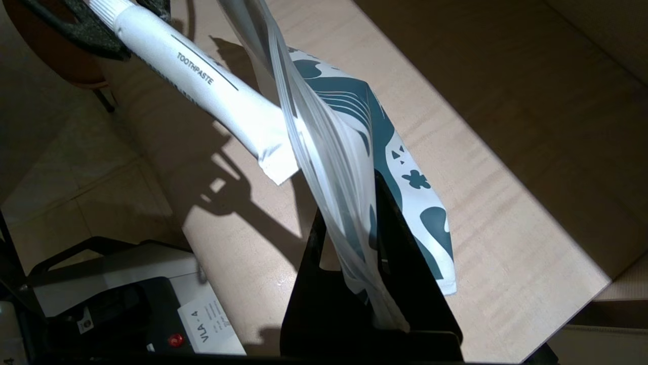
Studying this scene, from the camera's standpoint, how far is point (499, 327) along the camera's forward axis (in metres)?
0.19

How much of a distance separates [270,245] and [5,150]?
1.37 m

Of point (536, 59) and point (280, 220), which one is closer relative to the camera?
point (280, 220)

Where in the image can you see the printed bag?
(374, 132)

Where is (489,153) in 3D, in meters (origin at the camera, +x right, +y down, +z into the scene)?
(0.118, -0.022, 0.237)

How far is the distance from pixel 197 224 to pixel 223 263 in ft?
0.11

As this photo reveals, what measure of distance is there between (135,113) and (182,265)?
533 millimetres

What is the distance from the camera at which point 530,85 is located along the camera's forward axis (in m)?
0.26

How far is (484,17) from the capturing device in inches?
11.34

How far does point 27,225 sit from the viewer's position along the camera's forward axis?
991mm

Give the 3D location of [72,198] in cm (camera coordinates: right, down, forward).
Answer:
(-81.5, 4.6, 102.1)

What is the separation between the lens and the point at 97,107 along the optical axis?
44.95 inches

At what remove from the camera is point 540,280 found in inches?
8.09

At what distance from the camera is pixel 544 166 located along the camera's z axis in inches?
9.27

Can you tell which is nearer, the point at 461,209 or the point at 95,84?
the point at 461,209

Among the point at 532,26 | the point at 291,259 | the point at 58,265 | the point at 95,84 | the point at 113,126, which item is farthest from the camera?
the point at 113,126

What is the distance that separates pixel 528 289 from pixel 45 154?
1.39 m

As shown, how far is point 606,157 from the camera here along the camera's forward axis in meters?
0.24
